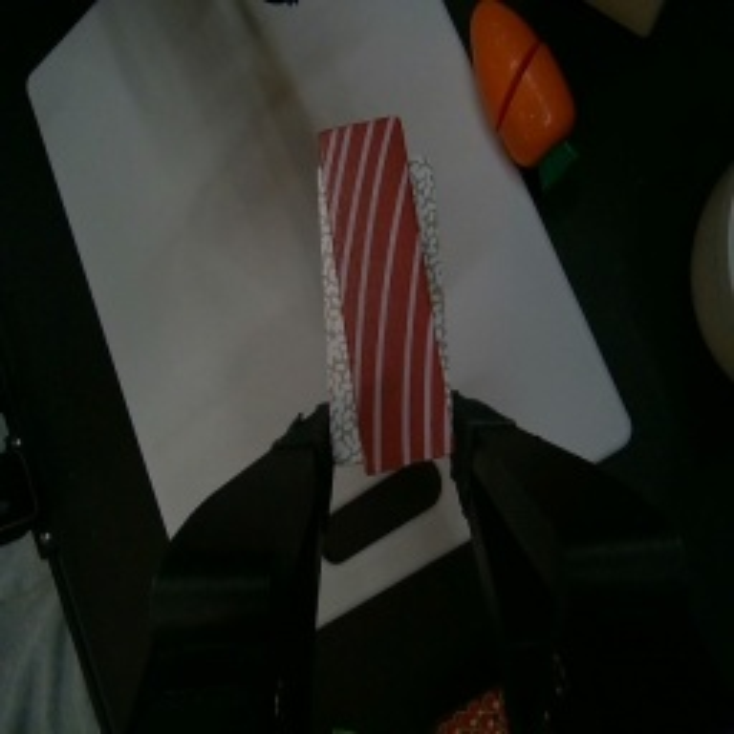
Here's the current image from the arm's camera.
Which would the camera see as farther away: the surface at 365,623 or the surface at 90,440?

The surface at 90,440

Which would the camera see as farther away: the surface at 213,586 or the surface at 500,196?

The surface at 500,196

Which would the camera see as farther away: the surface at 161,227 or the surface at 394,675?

The surface at 161,227

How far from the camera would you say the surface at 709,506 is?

20.5 cm

